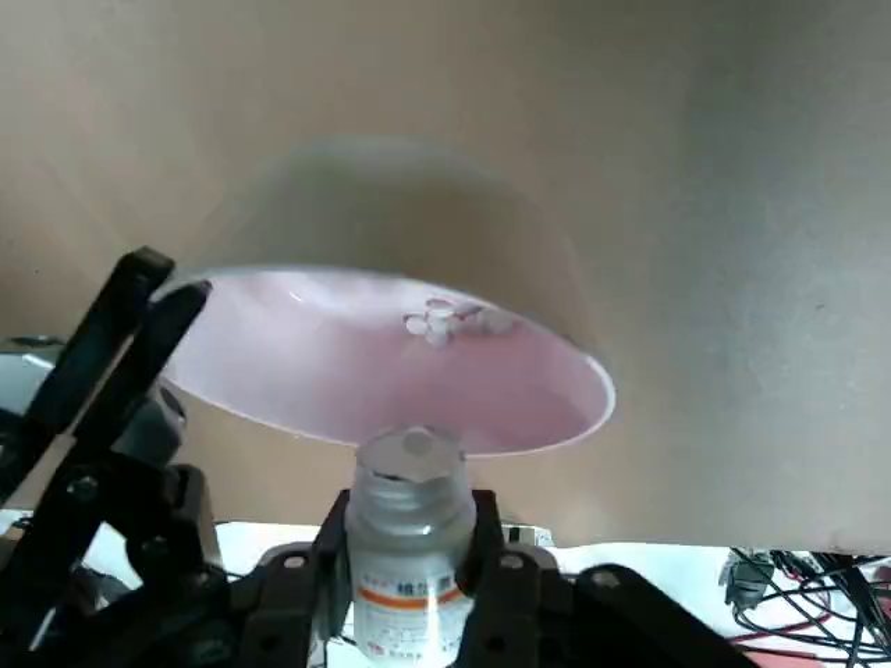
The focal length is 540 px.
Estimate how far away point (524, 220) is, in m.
0.112
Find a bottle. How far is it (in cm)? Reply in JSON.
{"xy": [412, 508], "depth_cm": 11.9}
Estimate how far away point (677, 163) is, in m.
0.282
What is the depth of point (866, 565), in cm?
49.6
